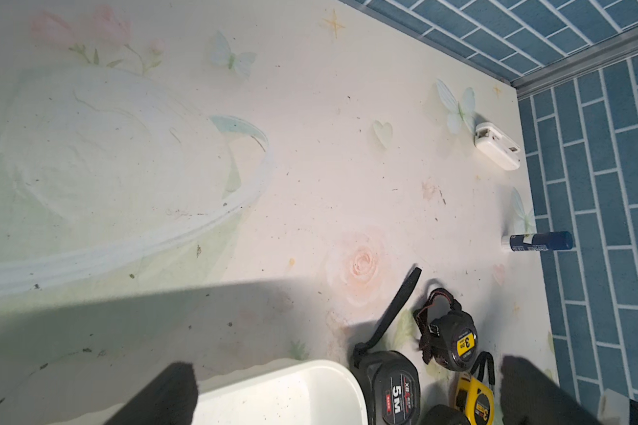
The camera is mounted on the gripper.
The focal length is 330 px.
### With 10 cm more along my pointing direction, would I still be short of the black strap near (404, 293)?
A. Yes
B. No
A. Yes

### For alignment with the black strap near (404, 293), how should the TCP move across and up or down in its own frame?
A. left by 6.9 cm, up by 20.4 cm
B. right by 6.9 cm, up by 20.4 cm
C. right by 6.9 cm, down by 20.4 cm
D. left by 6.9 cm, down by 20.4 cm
C. right by 6.9 cm, down by 20.4 cm

